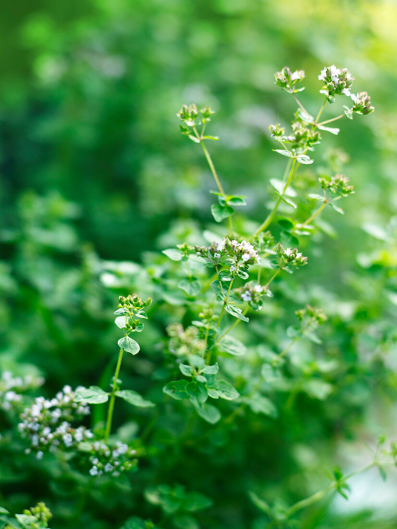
I'm curious how wide the flowering sprig @ (54, 423) is. (Unit: cm) Round it. Answer: 3
